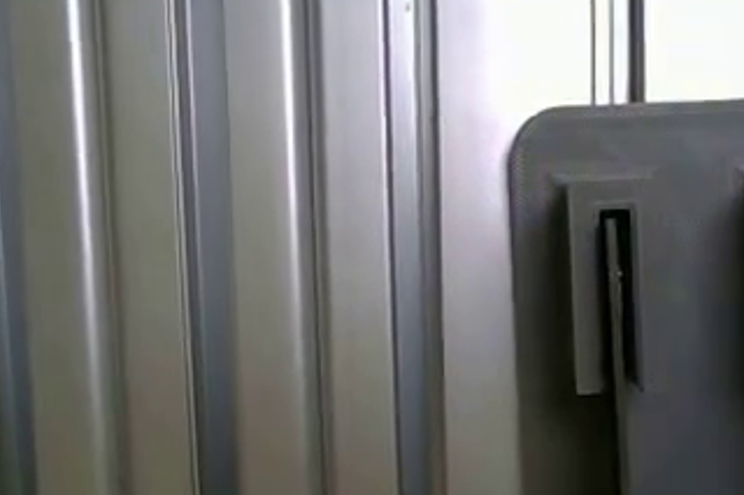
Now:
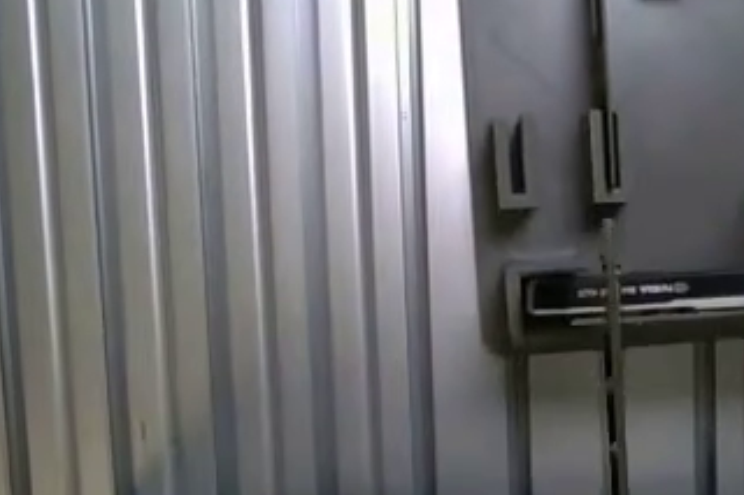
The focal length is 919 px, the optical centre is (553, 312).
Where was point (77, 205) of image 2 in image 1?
out of view
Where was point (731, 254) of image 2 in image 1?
out of view
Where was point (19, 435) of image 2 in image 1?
out of view
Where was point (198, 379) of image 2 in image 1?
out of view
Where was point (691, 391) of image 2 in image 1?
out of view
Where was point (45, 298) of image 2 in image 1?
out of view
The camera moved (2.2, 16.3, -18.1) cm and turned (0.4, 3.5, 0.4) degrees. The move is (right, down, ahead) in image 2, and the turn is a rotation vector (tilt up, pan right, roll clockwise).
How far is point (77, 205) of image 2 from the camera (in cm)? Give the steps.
In image 1: out of view, so can't triangulate
Estimated depth ≈ 35.2 cm
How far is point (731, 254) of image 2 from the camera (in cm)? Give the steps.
In image 1: out of view, so can't triangulate
Estimated depth ≈ 37.5 cm
